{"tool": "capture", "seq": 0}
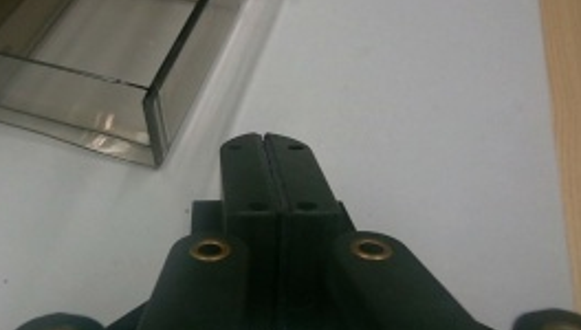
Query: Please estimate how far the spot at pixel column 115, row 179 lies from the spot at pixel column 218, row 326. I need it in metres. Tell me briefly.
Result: They're about 0.101 m apart.
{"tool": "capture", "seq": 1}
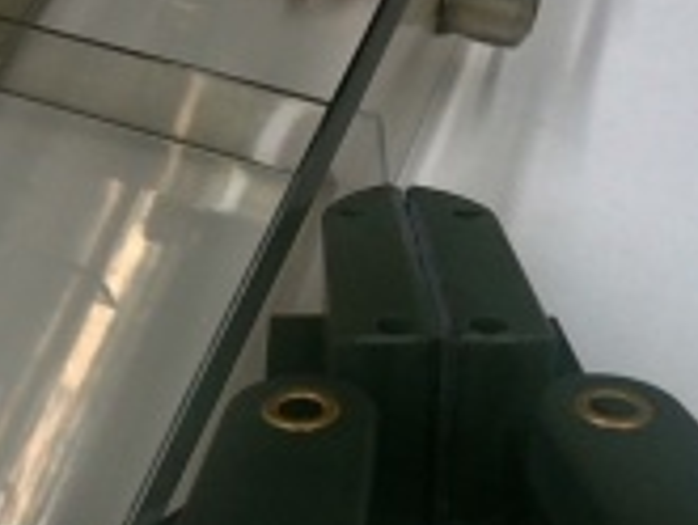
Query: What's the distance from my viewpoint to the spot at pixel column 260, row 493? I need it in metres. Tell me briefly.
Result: Estimated at 0.060 m.
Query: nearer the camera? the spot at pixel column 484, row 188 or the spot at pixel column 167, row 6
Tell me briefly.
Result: Pretty sure it's the spot at pixel column 484, row 188.
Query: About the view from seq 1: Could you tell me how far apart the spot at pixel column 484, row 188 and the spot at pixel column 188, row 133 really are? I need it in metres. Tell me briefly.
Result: About 0.044 m, straight-line.
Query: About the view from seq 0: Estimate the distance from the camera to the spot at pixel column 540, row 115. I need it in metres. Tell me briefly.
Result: Roughly 0.166 m.
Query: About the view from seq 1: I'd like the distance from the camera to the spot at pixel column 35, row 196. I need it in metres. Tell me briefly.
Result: 0.133 m.
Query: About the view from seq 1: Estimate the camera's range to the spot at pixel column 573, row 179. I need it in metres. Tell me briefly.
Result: About 0.122 m from the camera.
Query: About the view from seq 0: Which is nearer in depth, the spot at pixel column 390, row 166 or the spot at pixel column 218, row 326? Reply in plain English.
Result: The spot at pixel column 218, row 326, by the look of it.
